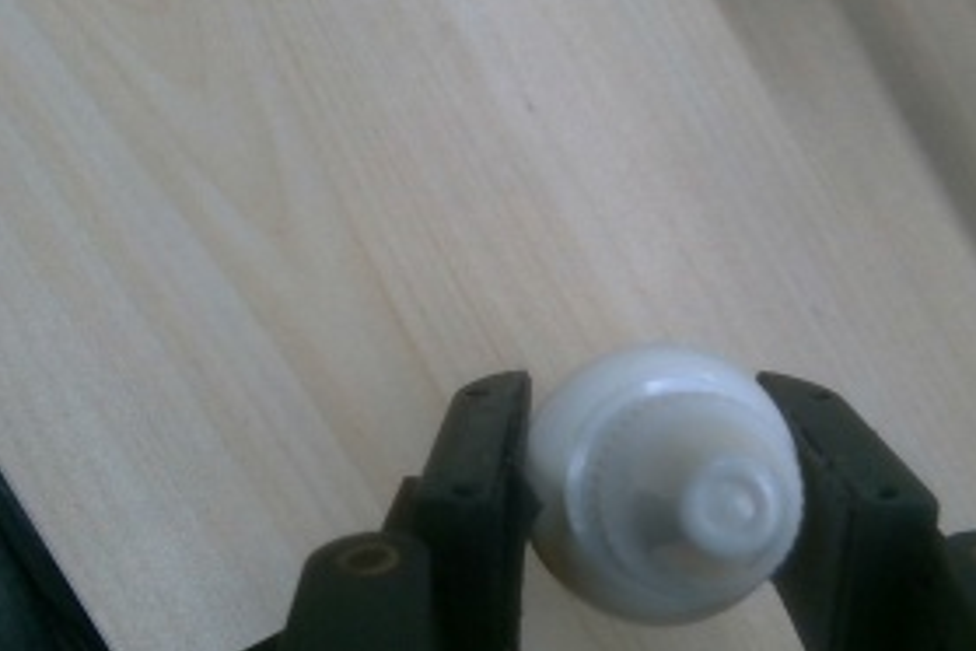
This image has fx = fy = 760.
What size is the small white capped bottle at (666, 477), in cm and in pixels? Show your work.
True size: about 3.0 cm
Edge pixels: (666, 348), (666, 624)
Size in pixels = 624 - 348 = 276 px
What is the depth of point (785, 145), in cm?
14.8
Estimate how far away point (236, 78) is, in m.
0.14
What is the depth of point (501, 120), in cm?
14.2
